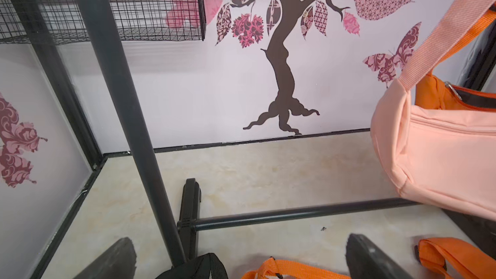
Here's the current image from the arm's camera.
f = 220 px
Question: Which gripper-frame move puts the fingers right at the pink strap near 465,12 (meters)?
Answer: 0.209 to the right; 0.084 up; 0.162 forward

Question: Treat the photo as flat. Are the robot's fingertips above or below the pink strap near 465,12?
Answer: below

